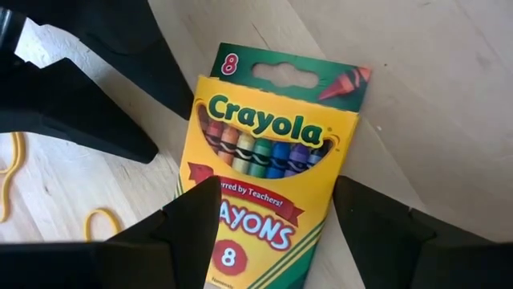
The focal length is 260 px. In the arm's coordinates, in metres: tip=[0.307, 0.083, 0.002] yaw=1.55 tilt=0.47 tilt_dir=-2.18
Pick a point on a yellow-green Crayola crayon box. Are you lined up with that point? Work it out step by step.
Yellow-green Crayola crayon box: at (269, 132)
Spot straight below the gripper: (280, 187)
Gap right in the picture ~ -0.005 m
Gap up in the picture ~ 0.022 m
Picture right, in the arm's axes = (cos(yaw), sin(yaw)) = (cos(1.55), sin(1.55)) = (0.021, 1.000)
Picture up, in the arm's axes = (-sin(yaw), cos(yaw)) = (-1.000, 0.021)
Move = gap right * picture right + gap up * picture up = -0.005 * (0.021, 1.000) + 0.022 * (-1.000, 0.021) = (-0.022, -0.005) m
Target = tip + move = (0.307, 0.083) + (-0.022, -0.005) = (0.285, 0.078) m
Distance to move = sqrt((-0.022)**2 + (-0.005)**2) = 0.023 m
Lined up (within 0.02 m)? 0.023 >= 0.02, so no
